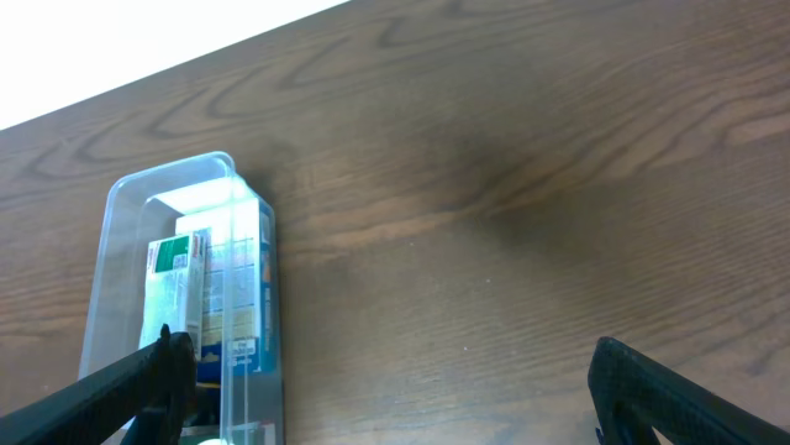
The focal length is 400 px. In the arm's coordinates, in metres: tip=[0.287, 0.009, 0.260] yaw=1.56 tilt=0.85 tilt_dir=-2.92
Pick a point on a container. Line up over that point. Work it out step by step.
Container: at (195, 184)
Where the gripper would land: (472, 382)
Offset right in the image ~ -0.250 m
Offset up in the image ~ 0.176 m
Image right, in the arm's axes = (cos(yaw), sin(yaw)) = (cos(1.56), sin(1.56)) = (0.011, 1.000)
Image up, in the arm's axes = (-sin(yaw), cos(yaw)) = (-1.000, 0.011)
Move = offset right * image right + offset up * image up = -0.250 * (0.011, 1.000) + 0.176 * (-1.000, 0.011) = (-0.179, -0.248) m
Target = tip + move = (0.287, 0.009) + (-0.179, -0.248) = (0.108, -0.239) m
Distance to move = sqrt((-0.179)**2 + (-0.248)**2) = 0.306 m
Lined up to begin with (within 0.02 m)? 0.306 >= 0.02, so no
